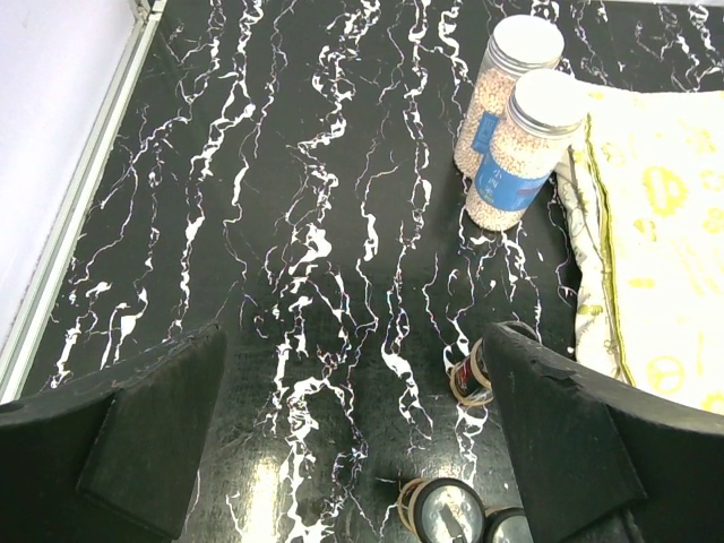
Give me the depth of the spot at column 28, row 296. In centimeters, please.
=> Approx. 41.6 cm.
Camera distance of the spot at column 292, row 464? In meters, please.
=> Approx. 0.351 m.
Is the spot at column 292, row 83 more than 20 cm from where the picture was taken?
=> Yes.
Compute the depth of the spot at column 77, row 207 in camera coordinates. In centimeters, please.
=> Approx. 45.0 cm.
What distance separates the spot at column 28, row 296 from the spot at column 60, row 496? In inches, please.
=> Approx. 17.5 in.
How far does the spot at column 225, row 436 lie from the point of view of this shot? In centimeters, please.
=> Approx. 35.9 cm.
